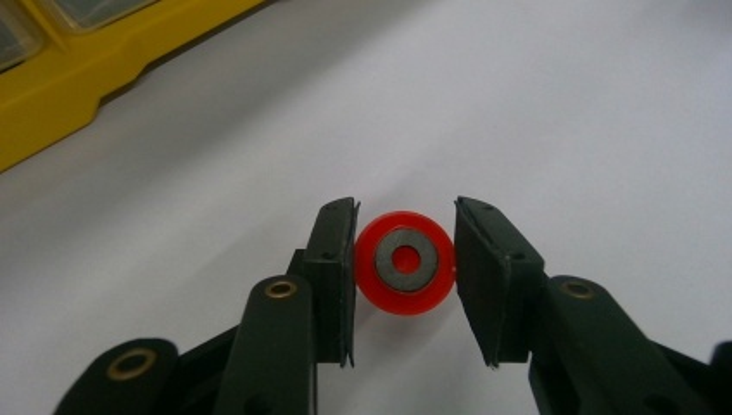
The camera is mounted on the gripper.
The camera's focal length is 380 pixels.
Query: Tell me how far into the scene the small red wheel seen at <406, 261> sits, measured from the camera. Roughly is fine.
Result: 4 inches.
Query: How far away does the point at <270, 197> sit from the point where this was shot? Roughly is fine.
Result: 6 inches.
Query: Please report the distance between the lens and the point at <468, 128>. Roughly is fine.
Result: 7 inches.
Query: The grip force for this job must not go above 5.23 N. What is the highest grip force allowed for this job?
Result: The highest grip force allowed is 5.23 N.
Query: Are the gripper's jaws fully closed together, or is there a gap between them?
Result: The jaws are partly open, with a gap between them.
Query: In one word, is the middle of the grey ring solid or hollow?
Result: Hollow
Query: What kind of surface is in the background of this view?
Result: It is a plain, smooth, pale surface.
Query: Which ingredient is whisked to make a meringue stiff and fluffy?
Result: Egg whites
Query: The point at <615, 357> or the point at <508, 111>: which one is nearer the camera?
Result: The point at <615, 357>.
